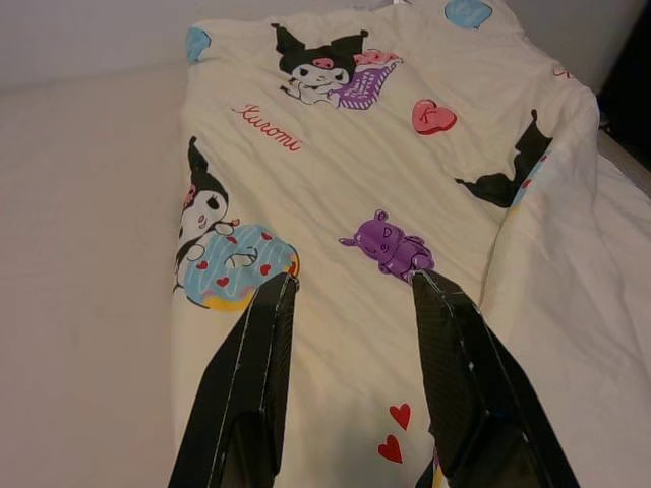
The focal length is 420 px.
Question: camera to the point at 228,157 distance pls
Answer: 23.8 inches

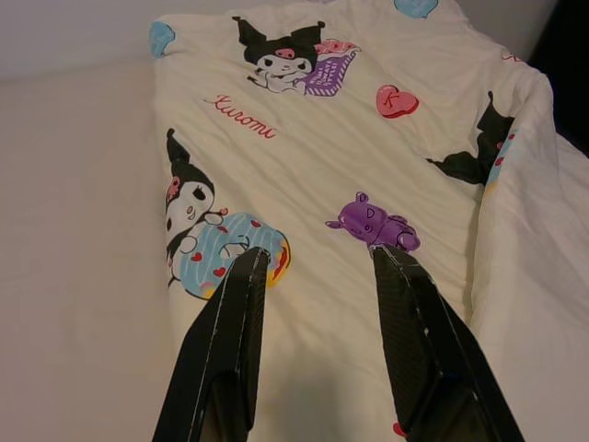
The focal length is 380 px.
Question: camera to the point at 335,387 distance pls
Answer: 14.6 inches

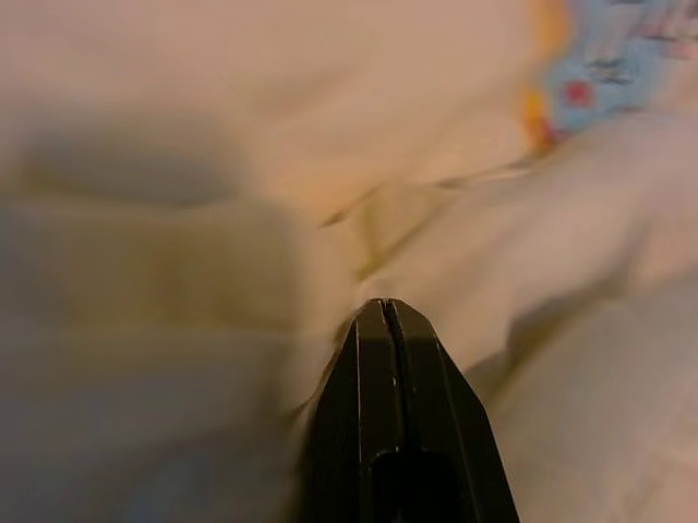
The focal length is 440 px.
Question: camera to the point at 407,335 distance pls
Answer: 3.2 inches

